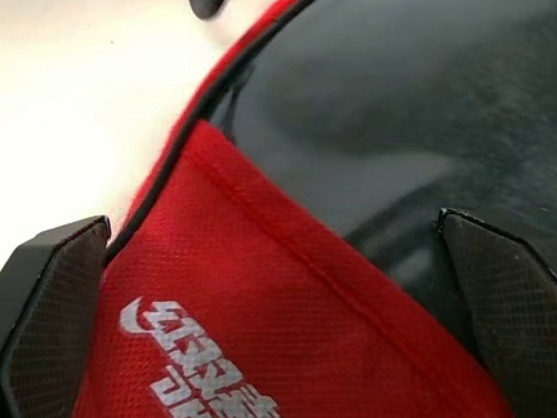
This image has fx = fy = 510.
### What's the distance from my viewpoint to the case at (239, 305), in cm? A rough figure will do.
10

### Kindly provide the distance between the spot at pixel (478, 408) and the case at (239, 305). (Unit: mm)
44

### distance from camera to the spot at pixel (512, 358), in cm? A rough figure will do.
8

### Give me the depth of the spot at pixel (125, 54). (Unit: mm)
146

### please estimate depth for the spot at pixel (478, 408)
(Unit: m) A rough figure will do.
0.09

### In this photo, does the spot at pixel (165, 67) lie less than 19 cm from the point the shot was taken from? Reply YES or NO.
YES

